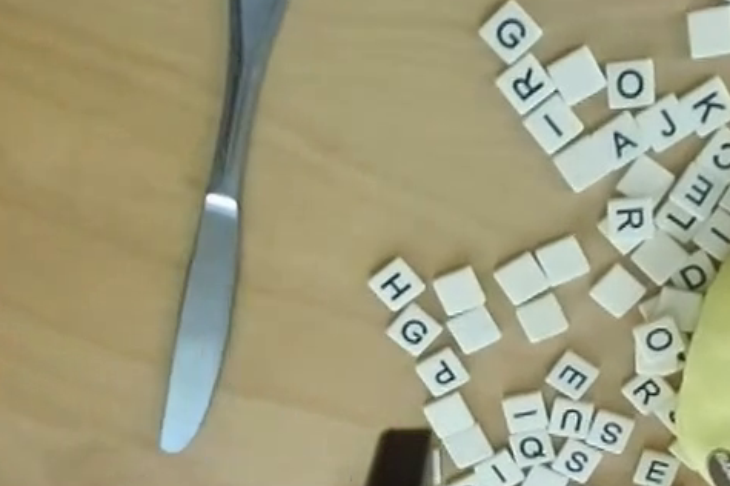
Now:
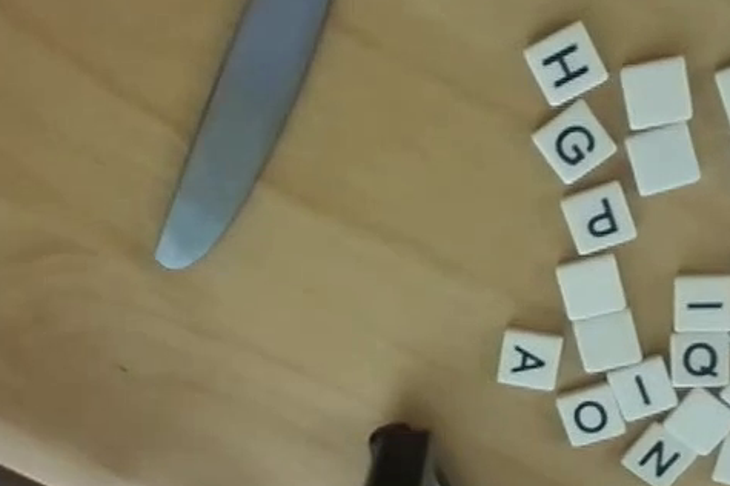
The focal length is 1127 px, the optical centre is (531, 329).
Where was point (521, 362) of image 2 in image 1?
hidden
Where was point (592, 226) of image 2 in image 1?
[438, 378]
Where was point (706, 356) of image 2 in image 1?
[534, 444]
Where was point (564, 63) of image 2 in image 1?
[395, 285]
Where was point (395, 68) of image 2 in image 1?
[288, 304]
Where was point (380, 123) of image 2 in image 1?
[287, 339]
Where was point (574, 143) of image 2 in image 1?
[413, 331]
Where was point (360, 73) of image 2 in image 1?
[266, 311]
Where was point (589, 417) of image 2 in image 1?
out of view
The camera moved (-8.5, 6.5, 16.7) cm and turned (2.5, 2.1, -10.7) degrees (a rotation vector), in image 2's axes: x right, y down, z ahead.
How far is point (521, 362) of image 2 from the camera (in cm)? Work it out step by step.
Match in image 1: hidden, so can't triangulate
Estimated depth ≈ 36.0 cm
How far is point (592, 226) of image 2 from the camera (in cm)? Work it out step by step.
Match in image 1: (438, 378)
Lens distortion: small
With the camera's turn undone = (438, 378) rotated by (-2.5, -2.1, 10.7) degrees = (384, 405)
Shift in x = 384 − 592 = -208 px
Pixels from centre = 384 − 531 = -147 px
Depth = (focal length × move right − pixels from centre × move ahead) / shift = (1127 × (-8.5) − (-147) × 16.7) / (-208) = (-9579.5 − (-2454.9)) / (-208) = -7124.6 / (-208) = 34.3 cm
